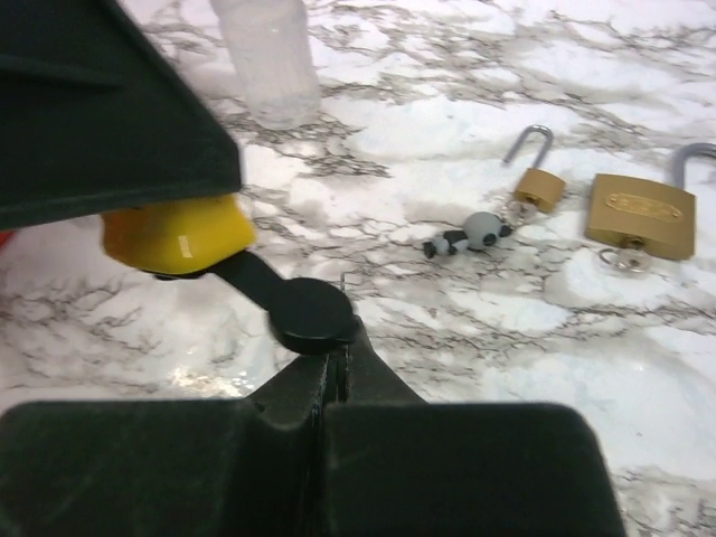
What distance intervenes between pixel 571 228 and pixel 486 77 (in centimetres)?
16.9

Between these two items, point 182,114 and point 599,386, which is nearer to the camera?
point 182,114

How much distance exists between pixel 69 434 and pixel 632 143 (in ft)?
1.33

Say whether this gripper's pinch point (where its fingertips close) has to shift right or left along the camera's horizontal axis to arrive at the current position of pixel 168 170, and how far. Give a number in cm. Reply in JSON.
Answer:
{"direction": "left", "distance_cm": 3.7}

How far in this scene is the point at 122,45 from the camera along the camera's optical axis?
8.5cm

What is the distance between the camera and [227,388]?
27.2 cm

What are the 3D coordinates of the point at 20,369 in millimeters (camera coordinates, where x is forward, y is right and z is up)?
(287, -225, -65)

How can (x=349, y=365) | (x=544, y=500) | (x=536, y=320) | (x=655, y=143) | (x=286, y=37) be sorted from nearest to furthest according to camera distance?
1. (x=544, y=500)
2. (x=349, y=365)
3. (x=536, y=320)
4. (x=286, y=37)
5. (x=655, y=143)

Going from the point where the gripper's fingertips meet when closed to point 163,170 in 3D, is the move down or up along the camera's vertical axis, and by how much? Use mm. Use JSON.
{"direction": "up", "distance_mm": 42}

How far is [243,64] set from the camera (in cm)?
32.5

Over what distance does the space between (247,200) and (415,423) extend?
32.8 centimetres

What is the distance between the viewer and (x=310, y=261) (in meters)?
0.31

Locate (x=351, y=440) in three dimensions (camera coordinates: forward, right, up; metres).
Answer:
(0.033, -0.001, -0.013)

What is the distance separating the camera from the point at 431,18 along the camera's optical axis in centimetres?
43.9

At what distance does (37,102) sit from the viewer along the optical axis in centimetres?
7.4

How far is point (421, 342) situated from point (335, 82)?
25.8 centimetres

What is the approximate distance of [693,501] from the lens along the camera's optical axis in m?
0.23

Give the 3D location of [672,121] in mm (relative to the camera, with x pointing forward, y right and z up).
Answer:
(352, 253, 121)

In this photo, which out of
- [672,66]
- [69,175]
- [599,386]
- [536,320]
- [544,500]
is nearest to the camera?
[544,500]

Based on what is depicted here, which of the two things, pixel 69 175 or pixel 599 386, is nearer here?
pixel 69 175

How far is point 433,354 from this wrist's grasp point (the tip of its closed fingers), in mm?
138

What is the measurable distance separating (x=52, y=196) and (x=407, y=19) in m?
0.45

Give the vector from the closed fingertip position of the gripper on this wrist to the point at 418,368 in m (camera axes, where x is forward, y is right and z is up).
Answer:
(0.121, 0.042, -0.040)

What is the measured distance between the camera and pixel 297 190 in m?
0.34

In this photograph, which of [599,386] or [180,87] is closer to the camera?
[180,87]

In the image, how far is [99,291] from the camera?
311 millimetres
